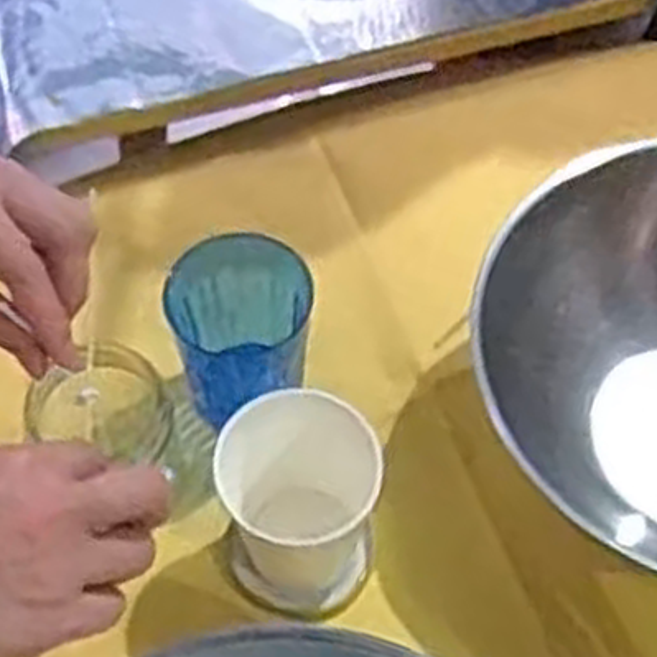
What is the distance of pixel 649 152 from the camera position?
2.025 ft

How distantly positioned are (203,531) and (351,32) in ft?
1.021

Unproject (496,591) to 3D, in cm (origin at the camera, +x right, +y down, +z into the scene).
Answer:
(8.0, 12.6, 63.0)

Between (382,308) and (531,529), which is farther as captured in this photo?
(382,308)

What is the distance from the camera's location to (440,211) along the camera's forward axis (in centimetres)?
74.8

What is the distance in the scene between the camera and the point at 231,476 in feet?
1.938

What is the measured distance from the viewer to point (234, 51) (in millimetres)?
769

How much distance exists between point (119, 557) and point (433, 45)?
410mm

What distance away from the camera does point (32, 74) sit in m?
0.769

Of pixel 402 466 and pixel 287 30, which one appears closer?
pixel 402 466

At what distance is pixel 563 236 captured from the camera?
0.635m

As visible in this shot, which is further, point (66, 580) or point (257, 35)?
point (257, 35)

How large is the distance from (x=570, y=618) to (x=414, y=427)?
124mm

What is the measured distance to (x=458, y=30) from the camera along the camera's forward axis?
0.787m

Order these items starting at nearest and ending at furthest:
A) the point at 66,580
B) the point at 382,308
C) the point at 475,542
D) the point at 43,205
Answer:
the point at 66,580 → the point at 43,205 → the point at 475,542 → the point at 382,308

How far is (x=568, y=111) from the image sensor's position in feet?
2.614

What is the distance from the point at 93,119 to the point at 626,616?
0.395 m

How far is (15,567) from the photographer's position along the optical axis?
46.9cm

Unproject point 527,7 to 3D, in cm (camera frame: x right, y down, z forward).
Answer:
(11.9, -19.3, 78.7)

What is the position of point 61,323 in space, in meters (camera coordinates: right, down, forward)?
(-0.119, -0.002, 0.578)

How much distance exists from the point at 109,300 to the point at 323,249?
4.83 inches

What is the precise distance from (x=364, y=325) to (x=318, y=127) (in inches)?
6.01

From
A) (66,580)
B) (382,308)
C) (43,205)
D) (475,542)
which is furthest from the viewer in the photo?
(382,308)
